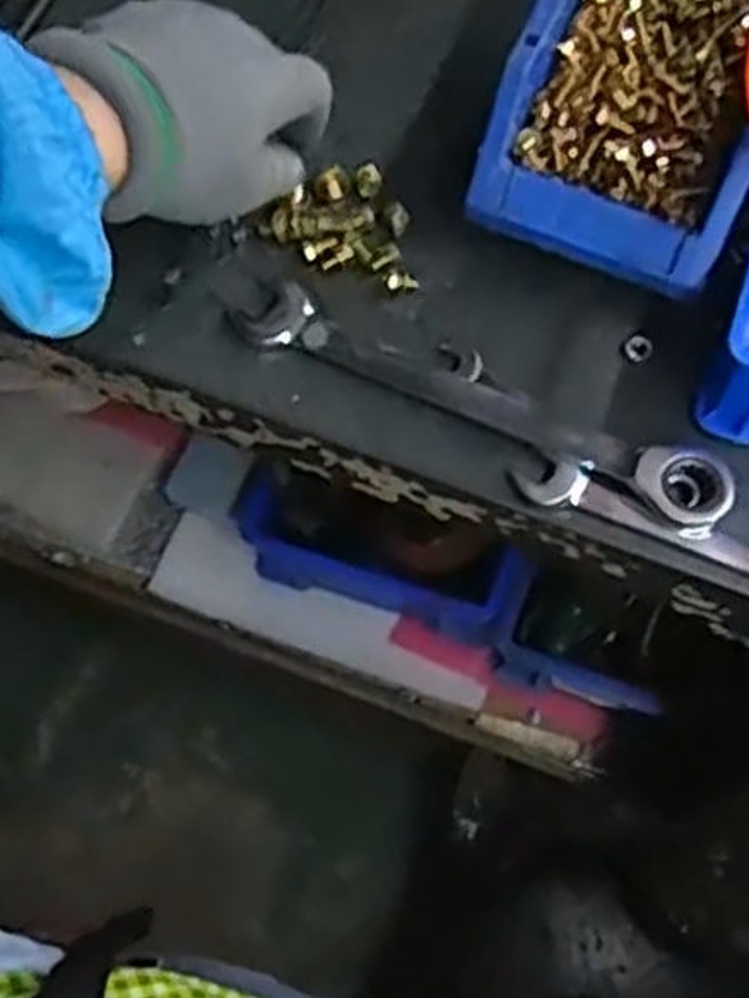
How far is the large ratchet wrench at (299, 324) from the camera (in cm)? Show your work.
Edge pixels: (259, 301), (730, 510)
True span across the line of sight ≈ 22.5 cm
Span in the image = sqrt((730 - 259)^2 + (510 - 301)^2) = 515 px
Focal length ≈ 1120 px
Distance from the camera = focal length * true span / span in the image = 1120 * 22.5 / 515 = 48.9 cm
